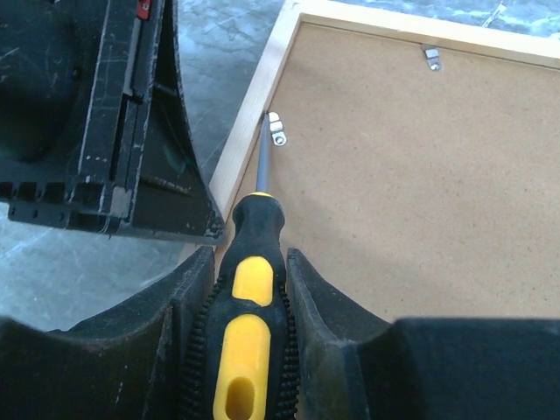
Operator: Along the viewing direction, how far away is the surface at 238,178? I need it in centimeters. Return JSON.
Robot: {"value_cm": 22.4}
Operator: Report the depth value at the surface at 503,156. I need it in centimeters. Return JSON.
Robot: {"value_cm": 22.5}
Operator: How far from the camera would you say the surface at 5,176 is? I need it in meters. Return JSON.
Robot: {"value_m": 0.146}
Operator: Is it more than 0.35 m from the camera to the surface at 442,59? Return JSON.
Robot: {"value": false}
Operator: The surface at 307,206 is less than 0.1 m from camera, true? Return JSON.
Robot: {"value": false}
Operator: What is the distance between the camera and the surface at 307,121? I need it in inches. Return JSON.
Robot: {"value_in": 9.5}
